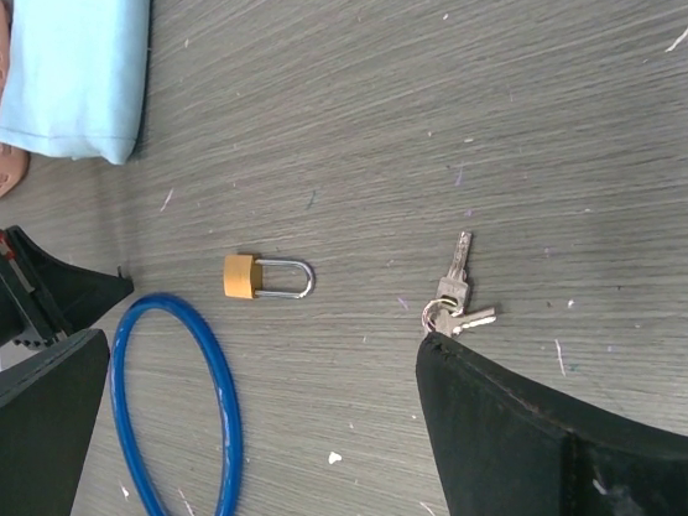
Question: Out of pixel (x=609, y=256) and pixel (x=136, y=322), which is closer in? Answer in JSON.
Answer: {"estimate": "pixel (x=609, y=256)"}

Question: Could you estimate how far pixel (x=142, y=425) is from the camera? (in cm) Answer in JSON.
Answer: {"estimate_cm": 46.5}

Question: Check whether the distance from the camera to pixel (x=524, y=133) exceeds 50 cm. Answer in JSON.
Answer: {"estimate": false}

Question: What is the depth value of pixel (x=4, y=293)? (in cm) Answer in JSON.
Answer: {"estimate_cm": 36.0}

